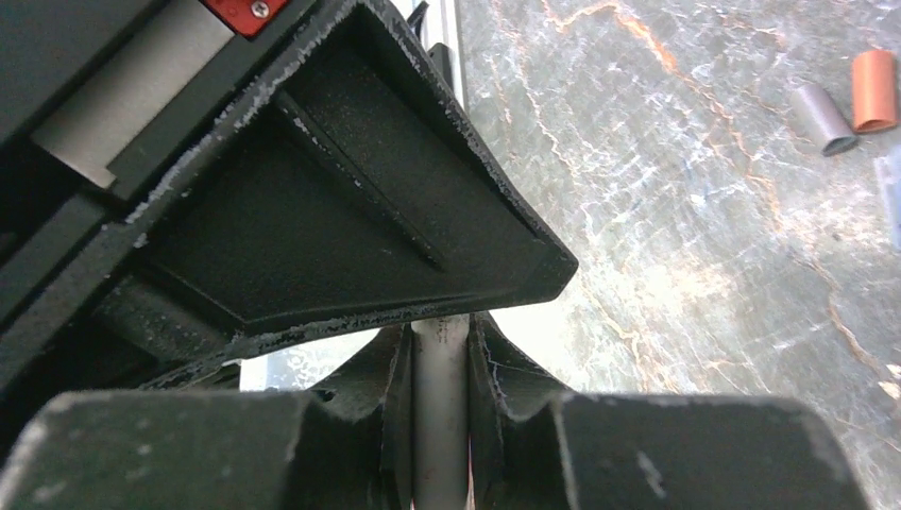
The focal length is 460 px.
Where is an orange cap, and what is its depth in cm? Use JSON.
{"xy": [874, 91], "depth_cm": 18.2}
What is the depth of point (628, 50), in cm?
28.5
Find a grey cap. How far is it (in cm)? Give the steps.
Location: (825, 118)
Edge pixels: (799, 86), (843, 151)
Span in the image = √((843 - 799)² + (151 - 86)²) = 78 px
Actual span ≈ 3.4 cm
Distance = focal length × actual span / span in the image = 460 × 3.4 / 78 = 20.1 cm
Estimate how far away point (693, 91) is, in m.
0.249
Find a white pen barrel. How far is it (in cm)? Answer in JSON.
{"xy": [440, 414], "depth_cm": 11.2}
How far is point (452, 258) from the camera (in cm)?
9.8
